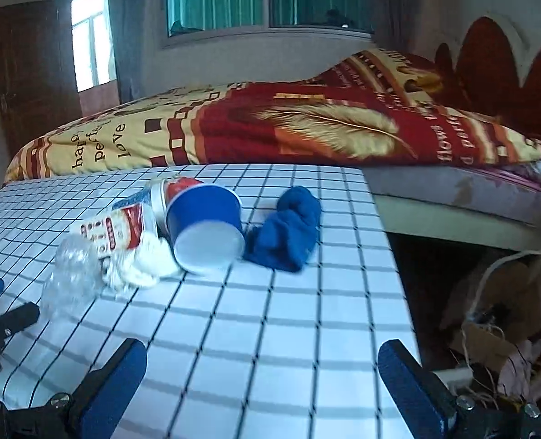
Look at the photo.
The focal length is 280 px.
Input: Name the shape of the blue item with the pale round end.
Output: Cylindrical
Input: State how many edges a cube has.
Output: Twelve
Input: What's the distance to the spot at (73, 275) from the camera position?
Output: 8.6 inches
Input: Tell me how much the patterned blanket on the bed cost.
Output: Can't tell from the photo
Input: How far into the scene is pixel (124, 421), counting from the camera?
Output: 5.4 inches
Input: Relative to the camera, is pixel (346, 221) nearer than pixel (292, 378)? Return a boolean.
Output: false
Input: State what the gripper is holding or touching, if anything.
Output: The gripper is open and isn't holding anything.
